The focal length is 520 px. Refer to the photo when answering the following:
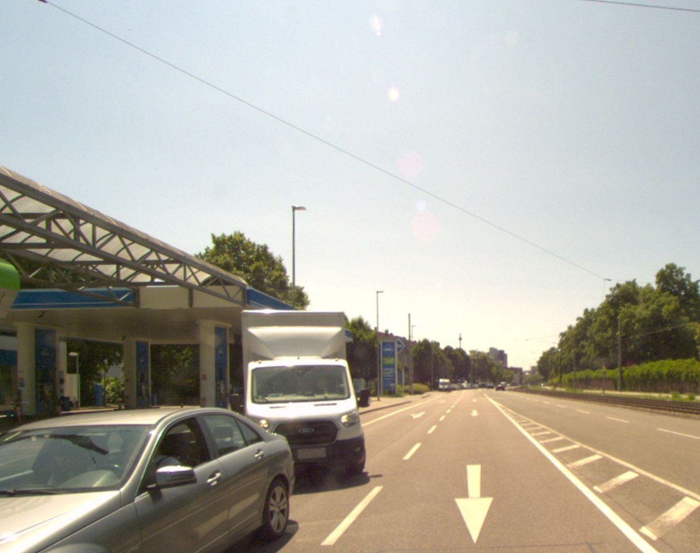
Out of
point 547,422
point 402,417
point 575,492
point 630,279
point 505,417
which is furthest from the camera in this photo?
point 630,279

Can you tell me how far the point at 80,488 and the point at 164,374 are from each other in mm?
55421

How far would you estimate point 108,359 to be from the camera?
51.7m

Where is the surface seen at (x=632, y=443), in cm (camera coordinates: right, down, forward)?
(714, 409, 1143)

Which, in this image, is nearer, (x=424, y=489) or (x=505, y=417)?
(x=424, y=489)

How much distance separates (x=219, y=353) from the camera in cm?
2753

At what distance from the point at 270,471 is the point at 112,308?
66.3 ft

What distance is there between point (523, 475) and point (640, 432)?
8.18 meters

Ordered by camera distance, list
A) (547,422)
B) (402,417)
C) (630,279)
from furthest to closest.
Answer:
(630,279), (402,417), (547,422)

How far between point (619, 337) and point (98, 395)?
59685 millimetres

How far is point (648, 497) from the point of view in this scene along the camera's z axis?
596cm

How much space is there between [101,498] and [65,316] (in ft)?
80.8

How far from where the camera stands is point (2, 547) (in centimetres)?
294

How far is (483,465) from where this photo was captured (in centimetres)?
971

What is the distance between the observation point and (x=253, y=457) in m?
5.34

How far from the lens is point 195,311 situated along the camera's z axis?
77.5ft

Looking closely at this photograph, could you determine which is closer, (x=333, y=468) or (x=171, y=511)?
(x=171, y=511)

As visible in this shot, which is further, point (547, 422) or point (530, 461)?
point (547, 422)

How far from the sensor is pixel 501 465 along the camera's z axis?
9.36m

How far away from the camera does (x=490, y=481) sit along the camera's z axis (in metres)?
7.97

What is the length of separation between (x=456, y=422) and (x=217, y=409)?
12.3 m

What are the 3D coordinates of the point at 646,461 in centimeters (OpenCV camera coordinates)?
(584, 353, 878)

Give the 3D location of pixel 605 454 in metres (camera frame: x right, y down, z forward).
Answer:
(5.53, 3.76, 9.89)
